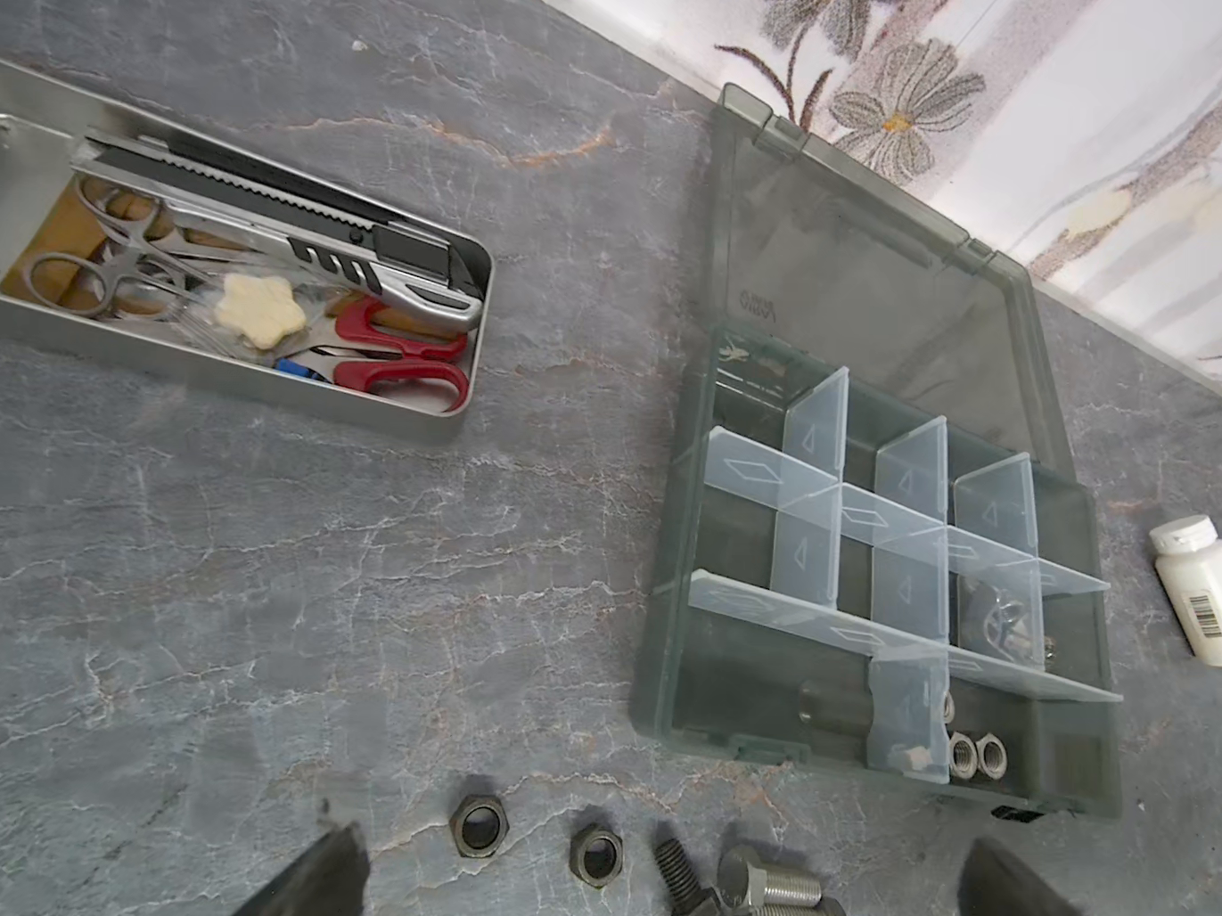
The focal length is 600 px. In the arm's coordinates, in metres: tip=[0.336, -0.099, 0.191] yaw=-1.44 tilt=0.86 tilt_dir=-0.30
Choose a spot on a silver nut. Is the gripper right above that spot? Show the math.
Silver nut: pixel (477, 822)
Spot straight below the gripper: (464, 769)
Offset right in the image ≈ 0.007 m
Offset up in the image ≈ -0.019 m
Image right, in the arm's axes = (cos(yaw), sin(yaw)) = (cos(-1.44), sin(-1.44)) = (0.130, -0.991)
Image up, in the arm's axes = (-sin(yaw), cos(yaw)) = (0.991, 0.130)
Move = offset right × image right + offset up × image up = 0.007 × (0.130, -0.991) + (-0.019) × (0.991, 0.130) = (-0.018, -0.009) m
Goal = tip + move = (0.336, -0.099) + (-0.018, -0.009) = (0.318, -0.108) m
Distance to move = √((-0.018)² + (-0.009)²) = 0.02012 m
Lined up (within 0.02 m)? 0.02012 ≥ 0.02, so no
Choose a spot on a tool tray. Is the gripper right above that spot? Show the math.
Tool tray: pixel (875, 569)
Spot straight below the gripper: (464, 769)
Offset right in the image ≈ 0.230 m
Offset up in the image ≈ 0.099 m
Image right, in the arm's axes = (cos(yaw), sin(yaw)) = (cos(-1.44), sin(-1.44)) = (0.130, -0.991)
Image up, in the arm's axes = (-sin(yaw), cos(yaw)) = (0.991, 0.130)
Move = offset right × image right + offset up × image up = 0.230 × (0.130, -0.991) + 0.099 × (0.991, 0.130) = (0.128, -0.215) m
Goal = tip + move = (0.336, -0.099) + (0.128, -0.215) = (0.464, -0.314) m
Distance to move = √(0.128² + (-0.215)²) = 0.250 m
Lined up (within 0.02 m)? 0.250 ≥ 0.02, so no
